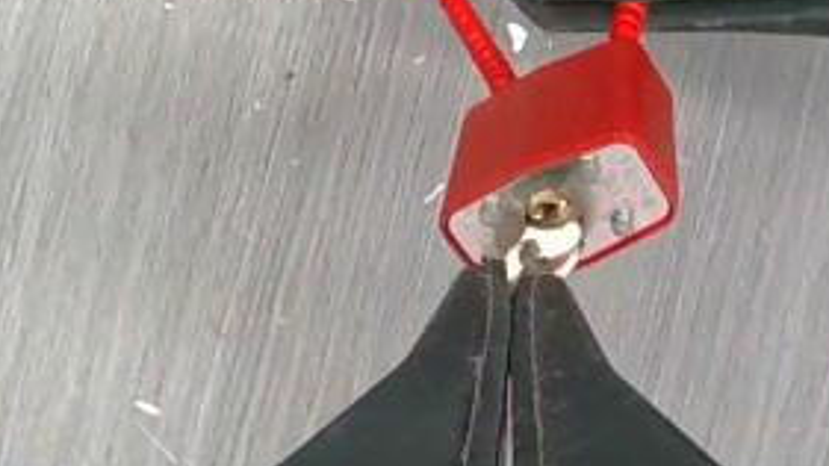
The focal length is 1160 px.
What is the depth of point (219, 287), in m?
0.40
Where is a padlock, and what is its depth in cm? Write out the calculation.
Position in the image: (573, 145)
Endpoints: (444, 226), (671, 112)
Size in the image = √((671 − 444)² + (226 − 112)²) = 254 px
Actual size ≈ 3.8 cm
Distance from the camera = focal length × actual size ÷ size in the image = 1160 × 3.8 ÷ 254 = 17.4 cm
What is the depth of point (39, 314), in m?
0.39
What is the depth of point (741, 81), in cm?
45.7
